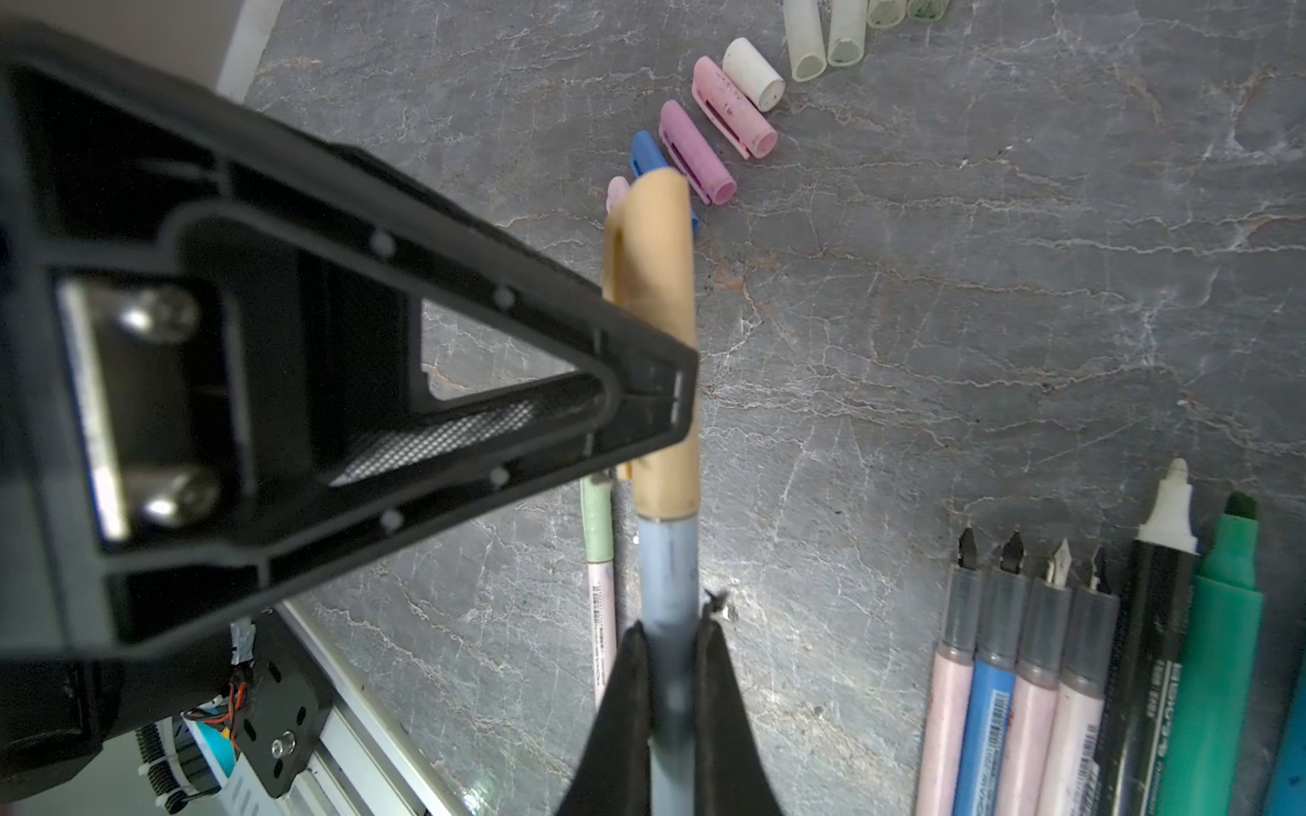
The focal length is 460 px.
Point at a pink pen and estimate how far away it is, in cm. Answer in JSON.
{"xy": [696, 160], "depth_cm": 22.3}
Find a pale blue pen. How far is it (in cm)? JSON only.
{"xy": [1009, 585], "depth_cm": 16.0}
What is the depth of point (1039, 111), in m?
0.182
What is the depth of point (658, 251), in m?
0.085
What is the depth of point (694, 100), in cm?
24.0
